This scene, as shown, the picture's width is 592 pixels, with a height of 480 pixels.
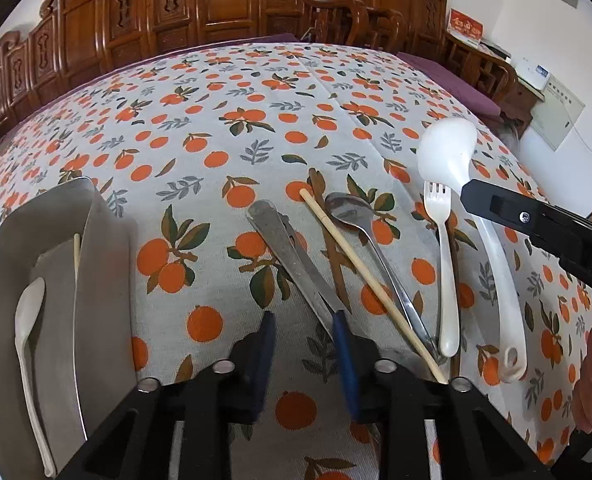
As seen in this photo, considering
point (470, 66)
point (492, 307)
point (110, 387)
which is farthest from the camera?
point (470, 66)

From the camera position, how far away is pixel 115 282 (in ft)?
0.382

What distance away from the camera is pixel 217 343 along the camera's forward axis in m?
0.124

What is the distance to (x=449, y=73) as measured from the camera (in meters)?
0.870

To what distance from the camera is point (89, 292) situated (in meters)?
0.086

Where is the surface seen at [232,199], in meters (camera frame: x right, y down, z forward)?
(-0.045, -0.029, 0.178)

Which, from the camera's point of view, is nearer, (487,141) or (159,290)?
(159,290)

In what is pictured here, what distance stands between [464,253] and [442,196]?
0.051 m

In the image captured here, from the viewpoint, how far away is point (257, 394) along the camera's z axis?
6.9 cm

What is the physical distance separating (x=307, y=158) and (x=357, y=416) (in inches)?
7.59

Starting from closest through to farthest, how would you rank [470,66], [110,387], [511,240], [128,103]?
[110,387], [511,240], [128,103], [470,66]

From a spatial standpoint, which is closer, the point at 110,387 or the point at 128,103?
the point at 110,387

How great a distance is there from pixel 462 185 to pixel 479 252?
9.1 cm

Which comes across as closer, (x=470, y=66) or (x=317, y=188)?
(x=317, y=188)

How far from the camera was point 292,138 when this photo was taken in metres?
0.224

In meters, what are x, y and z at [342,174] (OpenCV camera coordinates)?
(0.037, -0.054, 0.201)

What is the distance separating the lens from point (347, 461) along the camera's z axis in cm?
9.2

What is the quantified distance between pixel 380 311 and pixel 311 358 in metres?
0.050

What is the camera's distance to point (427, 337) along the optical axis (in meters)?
0.131

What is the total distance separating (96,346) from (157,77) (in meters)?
0.440

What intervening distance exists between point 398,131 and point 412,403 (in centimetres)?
27.5

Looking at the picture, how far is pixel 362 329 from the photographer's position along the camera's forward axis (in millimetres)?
133

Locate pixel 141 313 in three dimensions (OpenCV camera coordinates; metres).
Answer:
(-0.093, 0.042, 0.127)
